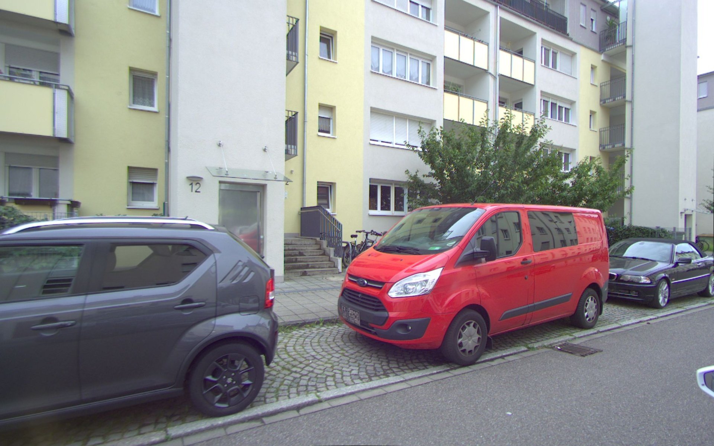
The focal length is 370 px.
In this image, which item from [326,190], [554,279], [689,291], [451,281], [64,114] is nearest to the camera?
[451,281]

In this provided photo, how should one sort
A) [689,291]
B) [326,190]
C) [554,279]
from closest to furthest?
1. [554,279]
2. [689,291]
3. [326,190]

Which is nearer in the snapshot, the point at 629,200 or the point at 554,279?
the point at 554,279

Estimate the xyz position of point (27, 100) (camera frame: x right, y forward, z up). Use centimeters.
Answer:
(-798, 880, 290)

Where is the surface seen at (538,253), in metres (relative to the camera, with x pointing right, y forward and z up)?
(2.53, 5.18, -0.38)

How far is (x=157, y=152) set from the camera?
10854mm

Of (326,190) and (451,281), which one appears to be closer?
(451,281)

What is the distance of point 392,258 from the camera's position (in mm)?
4533

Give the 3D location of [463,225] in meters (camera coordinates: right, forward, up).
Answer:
(1.27, 4.48, 0.00)

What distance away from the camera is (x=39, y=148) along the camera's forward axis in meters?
9.98

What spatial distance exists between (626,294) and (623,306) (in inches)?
14.3

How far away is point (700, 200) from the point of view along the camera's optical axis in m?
33.6

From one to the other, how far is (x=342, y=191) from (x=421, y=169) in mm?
4036

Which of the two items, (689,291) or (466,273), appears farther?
(689,291)

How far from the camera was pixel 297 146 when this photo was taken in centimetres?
1306

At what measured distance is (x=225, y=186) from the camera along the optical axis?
8.31m

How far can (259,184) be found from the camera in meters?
8.73

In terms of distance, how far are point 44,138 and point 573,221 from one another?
488 inches

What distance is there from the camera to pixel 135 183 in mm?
10938

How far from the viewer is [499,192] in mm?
11655

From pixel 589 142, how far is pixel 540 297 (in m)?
22.1

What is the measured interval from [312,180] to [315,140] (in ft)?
4.72

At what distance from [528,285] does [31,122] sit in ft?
37.2
